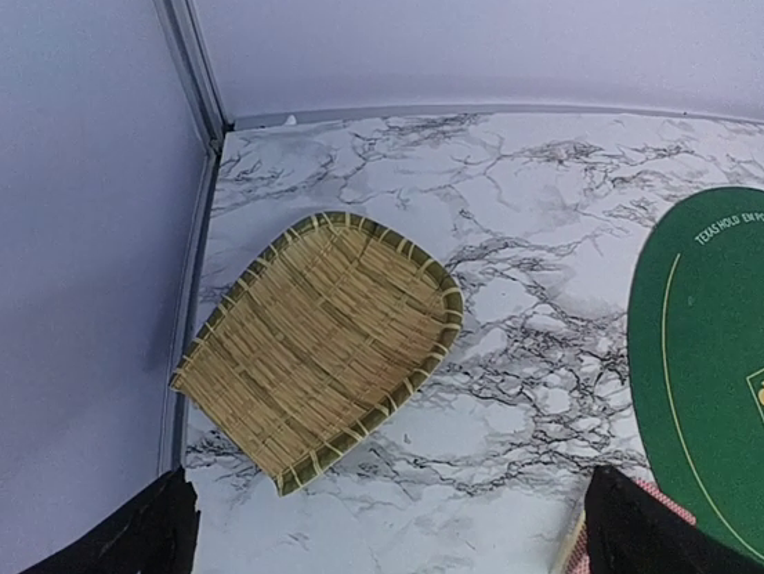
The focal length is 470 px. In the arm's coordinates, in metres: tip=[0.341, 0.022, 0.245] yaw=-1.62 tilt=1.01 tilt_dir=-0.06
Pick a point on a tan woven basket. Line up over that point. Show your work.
Tan woven basket: pixel (337, 322)
Spot straight below the gripper: (389, 521)
Error right in the image ≈ -0.039 m
Error up in the image ≈ 0.155 m
Image right, in the arm's axes = (cos(yaw), sin(yaw)) = (cos(-1.62), sin(-1.62)) = (-0.049, -0.999)
Image up, in the arm's axes = (-sin(yaw), cos(yaw)) = (0.999, -0.049)
Move = error right * image right + error up * image up = -0.039 * (-0.049, -0.999) + 0.155 * (0.999, -0.049) = (0.157, 0.031) m
Goal = tip + move = (0.341, 0.022) + (0.157, 0.031) = (0.498, 0.053) m
Length of the move = sqrt(0.157^2 + 0.031^2) = 0.160 m
Lined up before the move (within 0.02 m)? 0.160 >= 0.02, so no
